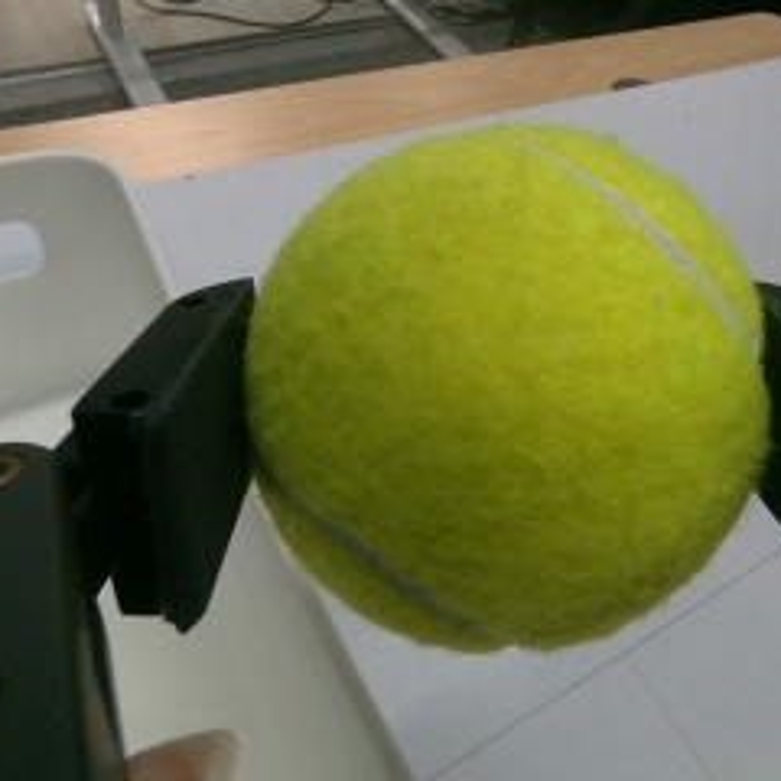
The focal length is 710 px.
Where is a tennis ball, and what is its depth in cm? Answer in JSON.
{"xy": [509, 408], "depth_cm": 7.6}
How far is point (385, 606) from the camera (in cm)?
9.1
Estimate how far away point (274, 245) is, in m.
0.344
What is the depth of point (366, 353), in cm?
8.1
